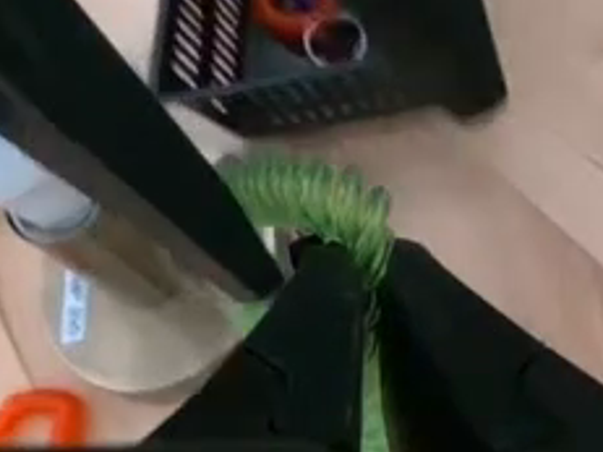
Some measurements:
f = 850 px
I want the one farther from the camera, the surface at [515, 296] or the surface at [56, 356].
Answer: surface at [56, 356]
I want the one farther from the camera, the surface at [186, 97] or the surface at [126, 16].
Answer: surface at [126, 16]
I want the one farther from the camera, the surface at [578, 241] or the surface at [270, 314].
Answer: surface at [578, 241]
I'd like the distance from the camera to the surface at [447, 27]. Give it in centimetres.
Answer: 11.4
Report the point-to-point distance between the surface at [578, 241] and the surface at [126, 16]. Give it in centimetres.
Answer: 24.1
How far is the surface at [447, 27] to the surface at [186, 97] in centimetres?
Answer: 20.3
If I drew a straight line from the surface at [56, 356] to the surface at [270, 314], how long would it be in centimetres?
Answer: 26.8
